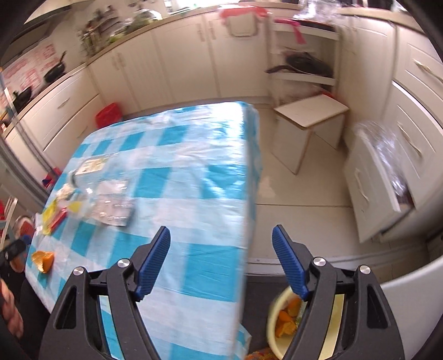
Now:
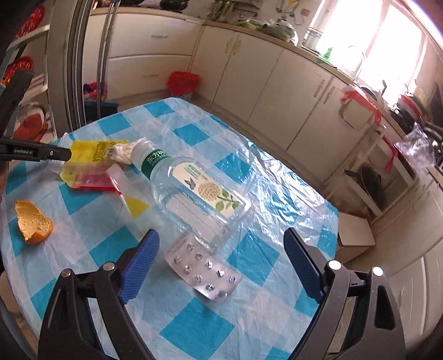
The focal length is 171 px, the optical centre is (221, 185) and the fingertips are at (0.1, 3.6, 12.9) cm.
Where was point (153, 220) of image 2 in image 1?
[88, 206]
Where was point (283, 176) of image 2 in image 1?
[170, 117]
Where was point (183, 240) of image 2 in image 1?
[100, 202]
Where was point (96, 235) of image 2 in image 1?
[71, 237]
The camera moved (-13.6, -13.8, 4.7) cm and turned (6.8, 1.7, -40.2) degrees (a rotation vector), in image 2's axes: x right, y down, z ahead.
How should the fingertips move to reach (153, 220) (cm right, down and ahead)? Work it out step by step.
Same point in image 1: (88, 206)
Lens distortion: too large to triangulate
Depth by eye ≈ 18.7 cm
Right of the camera ≈ -8.0 cm
Down from the camera ≈ 4.1 cm
From the fingertips = (right, down, depth) - fingertips = (-8.0, 4.1, 18.7) - (0.1, 3.6, 12.9) = (-8.1, 0.5, 5.8) cm
Between the fingers? no
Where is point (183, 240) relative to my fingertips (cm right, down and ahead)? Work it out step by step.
Same point in image 1: (100, 202)
Lens distortion: too large to triangulate
Depth by eye ≈ 17.0 cm
Right of the camera ≈ -4.0 cm
Down from the camera ≈ 5.7 cm
From the fingertips = (right, down, depth) - fingertips = (-4.0, 5.7, 17.0) - (0.1, 3.6, 12.9) = (-4.1, 2.1, 4.1) cm
Between the fingers? no
